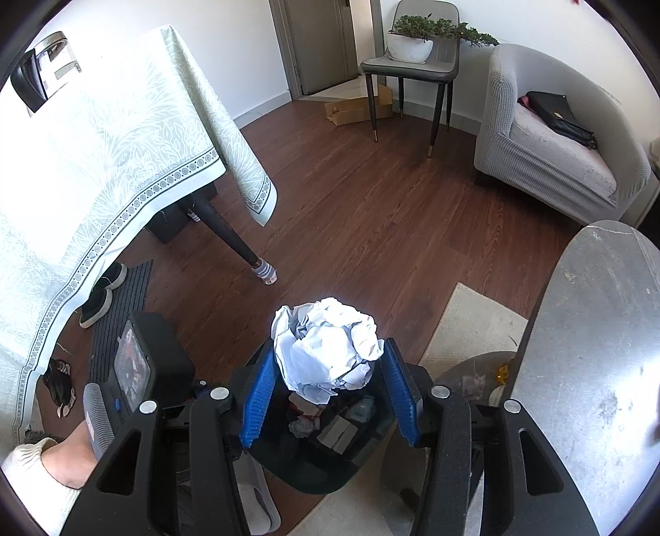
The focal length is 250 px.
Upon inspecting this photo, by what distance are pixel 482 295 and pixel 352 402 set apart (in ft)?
1.577

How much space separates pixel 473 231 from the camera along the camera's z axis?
0.780 meters

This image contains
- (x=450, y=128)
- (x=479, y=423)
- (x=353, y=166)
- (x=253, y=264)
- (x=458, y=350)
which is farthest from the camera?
(x=450, y=128)

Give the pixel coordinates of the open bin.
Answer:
[314,474]

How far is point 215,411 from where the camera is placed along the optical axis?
2.52 inches

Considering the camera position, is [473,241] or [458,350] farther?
[473,241]

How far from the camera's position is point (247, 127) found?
155.1cm

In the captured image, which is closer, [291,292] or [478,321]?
[478,321]

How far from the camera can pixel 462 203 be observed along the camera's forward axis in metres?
0.860

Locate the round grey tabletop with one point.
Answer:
[598,351]

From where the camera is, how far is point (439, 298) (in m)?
0.671

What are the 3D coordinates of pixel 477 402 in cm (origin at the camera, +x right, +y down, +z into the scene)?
(29.2, 24.5, 39.4)

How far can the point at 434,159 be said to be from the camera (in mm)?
1032

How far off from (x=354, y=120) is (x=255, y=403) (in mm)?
1589

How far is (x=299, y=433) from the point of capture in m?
0.498

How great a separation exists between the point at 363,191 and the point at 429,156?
0.439m

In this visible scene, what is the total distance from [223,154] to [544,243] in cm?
107.4

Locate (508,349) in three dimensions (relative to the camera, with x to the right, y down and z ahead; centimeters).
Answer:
(49.4, 19.6, 55.3)

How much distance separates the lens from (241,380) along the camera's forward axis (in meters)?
0.085
